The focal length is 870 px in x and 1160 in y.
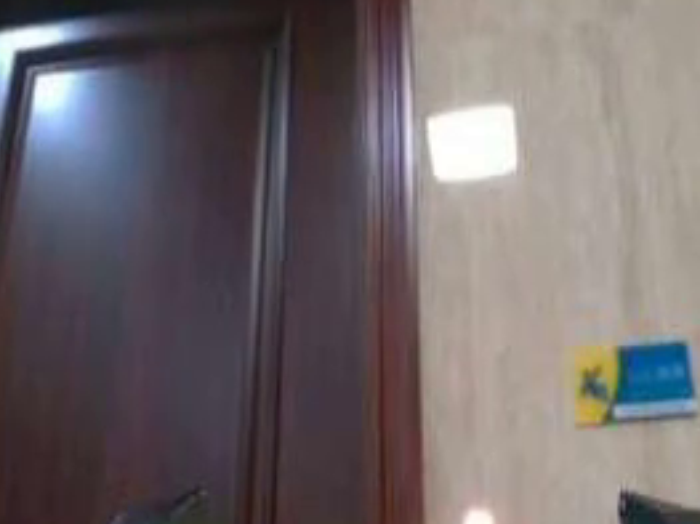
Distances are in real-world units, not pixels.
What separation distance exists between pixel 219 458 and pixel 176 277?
21.0cm

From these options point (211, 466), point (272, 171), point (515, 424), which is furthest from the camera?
point (272, 171)

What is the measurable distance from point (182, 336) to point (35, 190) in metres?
0.313

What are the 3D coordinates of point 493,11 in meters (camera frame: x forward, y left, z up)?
(1.102, -0.184, 0.241)

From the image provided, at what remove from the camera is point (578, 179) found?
99.0 cm

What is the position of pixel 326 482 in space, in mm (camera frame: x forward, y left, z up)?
(1021, 27, -192)

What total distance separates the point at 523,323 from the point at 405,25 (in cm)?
34.4

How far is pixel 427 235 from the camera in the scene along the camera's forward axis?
39.45 inches

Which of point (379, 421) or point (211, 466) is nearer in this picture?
point (379, 421)

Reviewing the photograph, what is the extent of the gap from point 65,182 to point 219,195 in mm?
240

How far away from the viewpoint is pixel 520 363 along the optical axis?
924mm

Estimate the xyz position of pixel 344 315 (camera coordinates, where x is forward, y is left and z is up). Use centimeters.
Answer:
(109.5, 0.6, -4.8)

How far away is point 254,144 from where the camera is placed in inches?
48.22

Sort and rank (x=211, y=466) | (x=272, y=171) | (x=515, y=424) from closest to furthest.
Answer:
(x=515, y=424) < (x=211, y=466) < (x=272, y=171)

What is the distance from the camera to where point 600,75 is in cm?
103.6

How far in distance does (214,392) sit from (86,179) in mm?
340

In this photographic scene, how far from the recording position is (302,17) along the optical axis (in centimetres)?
130.0

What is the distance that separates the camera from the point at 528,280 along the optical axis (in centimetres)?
95.7

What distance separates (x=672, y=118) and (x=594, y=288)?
191 millimetres

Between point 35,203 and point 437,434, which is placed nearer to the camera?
point 437,434

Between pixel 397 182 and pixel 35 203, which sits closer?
pixel 397 182

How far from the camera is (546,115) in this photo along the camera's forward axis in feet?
3.381

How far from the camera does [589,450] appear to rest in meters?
0.874
